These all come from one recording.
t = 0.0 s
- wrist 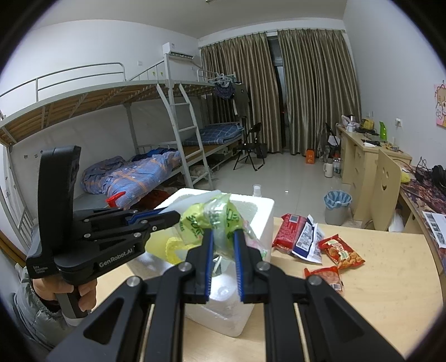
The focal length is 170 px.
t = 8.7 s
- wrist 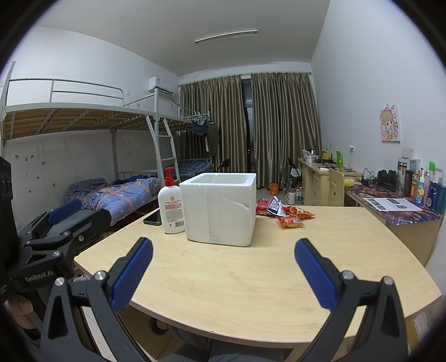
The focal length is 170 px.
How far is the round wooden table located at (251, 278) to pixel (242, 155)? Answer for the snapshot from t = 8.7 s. 3.64 m
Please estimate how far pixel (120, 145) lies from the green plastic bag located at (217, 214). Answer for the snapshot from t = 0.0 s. 2.56 m
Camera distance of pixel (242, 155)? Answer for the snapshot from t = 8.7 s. 3.79 m
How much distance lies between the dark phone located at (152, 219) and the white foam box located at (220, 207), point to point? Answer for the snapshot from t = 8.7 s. 0.31 m
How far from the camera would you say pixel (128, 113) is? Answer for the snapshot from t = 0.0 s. 2.08 m
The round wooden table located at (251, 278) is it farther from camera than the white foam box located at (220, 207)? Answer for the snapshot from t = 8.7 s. no
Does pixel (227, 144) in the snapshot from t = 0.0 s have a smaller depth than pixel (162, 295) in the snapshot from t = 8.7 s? no
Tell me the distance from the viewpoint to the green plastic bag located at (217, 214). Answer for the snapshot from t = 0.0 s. 0.11 m
